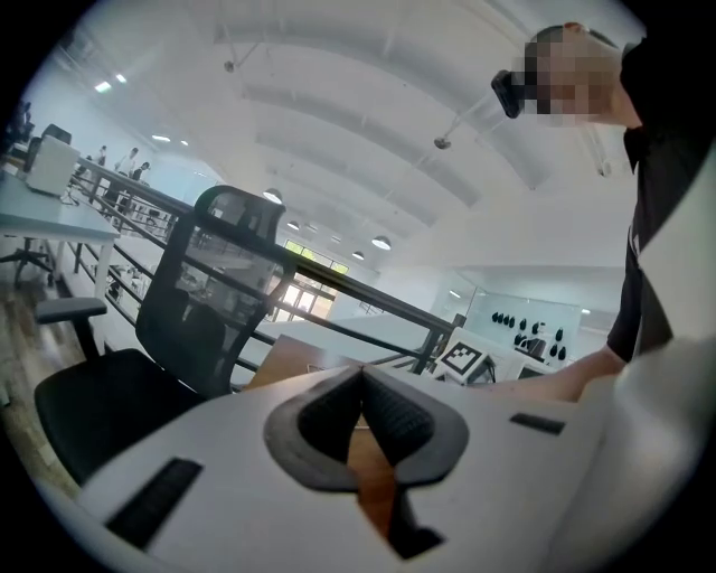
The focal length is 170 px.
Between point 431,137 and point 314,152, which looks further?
point 314,152

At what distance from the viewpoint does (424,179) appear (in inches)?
124.00

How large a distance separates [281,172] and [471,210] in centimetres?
518.0

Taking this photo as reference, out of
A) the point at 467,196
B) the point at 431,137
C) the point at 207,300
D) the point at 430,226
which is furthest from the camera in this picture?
the point at 430,226

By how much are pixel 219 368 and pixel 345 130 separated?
3.98 meters

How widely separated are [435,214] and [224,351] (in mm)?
4843

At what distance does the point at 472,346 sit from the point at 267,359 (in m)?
0.57

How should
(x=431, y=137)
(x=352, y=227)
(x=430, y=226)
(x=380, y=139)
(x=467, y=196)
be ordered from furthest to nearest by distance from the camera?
(x=352, y=227) → (x=430, y=226) → (x=467, y=196) → (x=380, y=139) → (x=431, y=137)

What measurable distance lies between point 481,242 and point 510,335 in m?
2.35

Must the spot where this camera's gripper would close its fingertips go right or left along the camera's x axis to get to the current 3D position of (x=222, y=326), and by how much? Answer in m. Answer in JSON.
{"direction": "left", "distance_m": 0.419}

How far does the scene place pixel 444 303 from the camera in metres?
3.75

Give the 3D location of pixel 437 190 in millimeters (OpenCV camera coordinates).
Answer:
(1749, -2093, 3280)

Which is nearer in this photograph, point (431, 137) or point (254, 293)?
point (254, 293)

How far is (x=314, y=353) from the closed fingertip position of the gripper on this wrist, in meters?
0.49

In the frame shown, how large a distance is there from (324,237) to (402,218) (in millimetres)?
2911

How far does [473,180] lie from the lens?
2.59 m

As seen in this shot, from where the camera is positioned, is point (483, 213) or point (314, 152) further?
point (314, 152)

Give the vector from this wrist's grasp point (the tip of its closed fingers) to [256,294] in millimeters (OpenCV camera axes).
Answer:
(-318, -22, 355)

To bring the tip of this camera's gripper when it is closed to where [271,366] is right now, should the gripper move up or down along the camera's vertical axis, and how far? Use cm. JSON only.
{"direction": "down", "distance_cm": 14.7}

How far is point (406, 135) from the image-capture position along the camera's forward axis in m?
2.38

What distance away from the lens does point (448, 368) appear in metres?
0.47

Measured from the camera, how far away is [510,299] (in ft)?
11.08

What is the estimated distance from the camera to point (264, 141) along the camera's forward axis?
3.20m

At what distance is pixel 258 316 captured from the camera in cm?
45.5

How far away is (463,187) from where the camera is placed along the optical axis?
2895 mm

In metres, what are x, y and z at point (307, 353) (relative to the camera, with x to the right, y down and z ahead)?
(-0.171, 0.225, 0.519)

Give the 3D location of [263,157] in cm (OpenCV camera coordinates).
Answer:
(-270.4, -360.2, 371.1)
